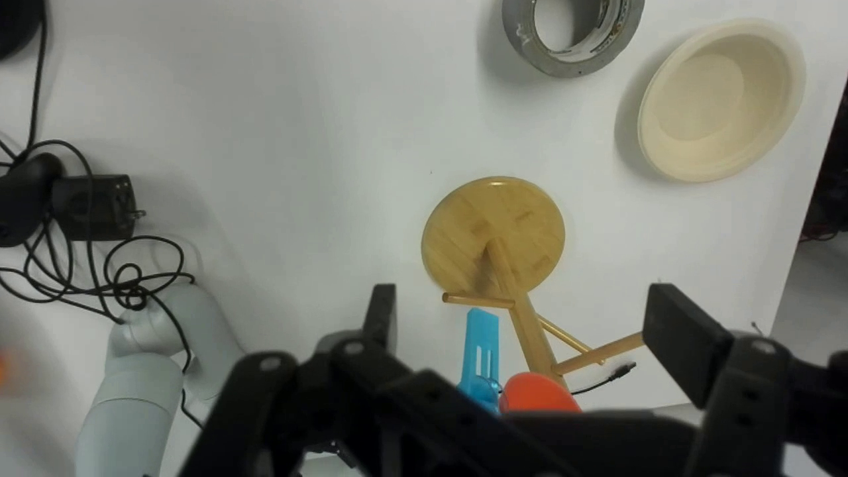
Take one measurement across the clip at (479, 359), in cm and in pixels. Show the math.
Real span: about 2.2 cm
Edge pixels: (464, 358), (499, 362)
Span in the image = sqrt((499 - 464)^2 + (362 - 358)^2) = 35 px
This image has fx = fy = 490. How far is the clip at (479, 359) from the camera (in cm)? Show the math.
Depth = focal length * real span / span in the image = 490 * 2.2 / 35 = 30.8 cm
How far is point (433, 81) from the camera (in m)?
0.476
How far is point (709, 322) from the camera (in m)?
0.129
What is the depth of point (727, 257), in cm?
61.5
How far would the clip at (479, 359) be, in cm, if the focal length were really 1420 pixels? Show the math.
Depth = focal length * real span / span in the image = 1420 * 2.2 / 35 = 89.3 cm
